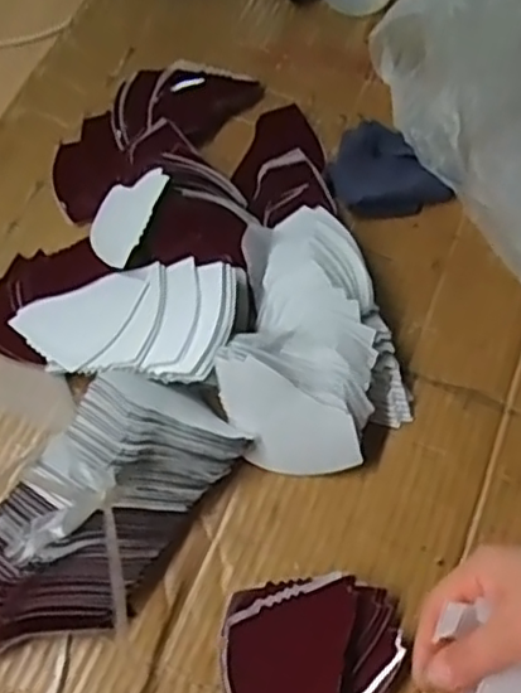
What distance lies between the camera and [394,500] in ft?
1.664

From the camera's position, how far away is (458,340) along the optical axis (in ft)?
1.826

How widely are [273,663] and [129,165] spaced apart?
1.256 feet

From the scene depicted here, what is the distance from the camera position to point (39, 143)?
0.658m

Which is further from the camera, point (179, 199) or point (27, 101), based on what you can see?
point (27, 101)

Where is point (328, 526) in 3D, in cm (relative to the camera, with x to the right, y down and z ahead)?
(4.4, 11.5, 50.0)

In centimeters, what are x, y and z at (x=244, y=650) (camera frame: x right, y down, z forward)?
(-0.9, 17.2, 44.5)

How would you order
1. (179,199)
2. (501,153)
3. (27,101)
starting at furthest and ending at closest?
(27,101)
(501,153)
(179,199)

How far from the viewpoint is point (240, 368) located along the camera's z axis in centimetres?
49.2

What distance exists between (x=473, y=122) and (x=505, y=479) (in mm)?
277

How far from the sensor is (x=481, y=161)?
1.979ft

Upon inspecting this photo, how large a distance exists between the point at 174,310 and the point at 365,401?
0.141 meters

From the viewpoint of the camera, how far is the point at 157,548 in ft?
1.594

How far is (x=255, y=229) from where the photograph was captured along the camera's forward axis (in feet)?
1.798

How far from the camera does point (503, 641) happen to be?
1.261 feet

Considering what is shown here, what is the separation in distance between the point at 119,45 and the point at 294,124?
0.196 m

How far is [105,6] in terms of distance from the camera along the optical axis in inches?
27.93

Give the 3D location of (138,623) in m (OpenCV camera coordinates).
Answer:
(-0.074, 0.168, 0.477)

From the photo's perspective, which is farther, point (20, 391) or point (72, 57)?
point (72, 57)

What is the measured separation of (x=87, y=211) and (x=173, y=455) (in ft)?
0.759

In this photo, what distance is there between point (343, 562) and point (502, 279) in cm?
24.0

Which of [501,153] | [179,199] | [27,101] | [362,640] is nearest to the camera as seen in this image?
[362,640]
